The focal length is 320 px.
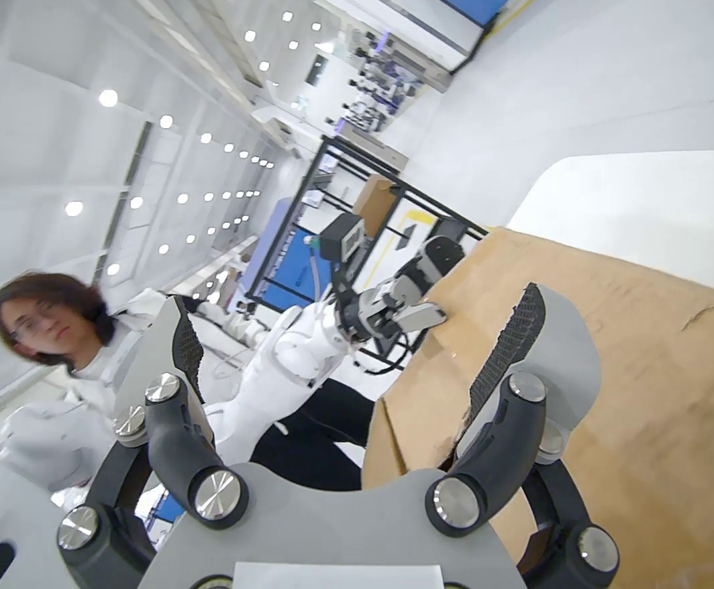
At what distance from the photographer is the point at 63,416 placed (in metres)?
0.488

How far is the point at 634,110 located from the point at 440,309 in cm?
149.5

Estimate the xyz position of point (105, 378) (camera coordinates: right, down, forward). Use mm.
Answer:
(-601, 201, 737)

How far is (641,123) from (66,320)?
1.929 meters

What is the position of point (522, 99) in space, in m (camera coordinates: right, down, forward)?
(1.089, -1.292, 2.033)

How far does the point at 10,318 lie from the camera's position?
0.680 meters

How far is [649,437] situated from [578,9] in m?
2.817

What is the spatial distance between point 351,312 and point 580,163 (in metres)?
0.422

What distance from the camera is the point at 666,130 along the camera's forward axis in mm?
1003

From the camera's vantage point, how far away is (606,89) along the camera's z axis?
1348 mm

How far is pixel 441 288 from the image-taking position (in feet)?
1.191

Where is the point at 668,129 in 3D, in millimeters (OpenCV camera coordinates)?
(1058, -553, 998)

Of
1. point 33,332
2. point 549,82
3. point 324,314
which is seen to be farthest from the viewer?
point 549,82

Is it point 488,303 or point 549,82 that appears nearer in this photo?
point 488,303

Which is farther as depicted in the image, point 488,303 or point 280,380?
point 280,380

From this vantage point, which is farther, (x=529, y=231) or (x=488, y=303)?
(x=529, y=231)

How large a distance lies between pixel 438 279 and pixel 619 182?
275 mm

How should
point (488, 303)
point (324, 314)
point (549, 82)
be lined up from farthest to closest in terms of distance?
point (549, 82) → point (324, 314) → point (488, 303)

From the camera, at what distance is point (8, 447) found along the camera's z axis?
419 millimetres

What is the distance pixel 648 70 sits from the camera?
3.799 ft

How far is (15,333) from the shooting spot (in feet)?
2.263

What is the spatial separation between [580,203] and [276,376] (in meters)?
0.510

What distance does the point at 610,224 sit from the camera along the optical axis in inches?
15.27
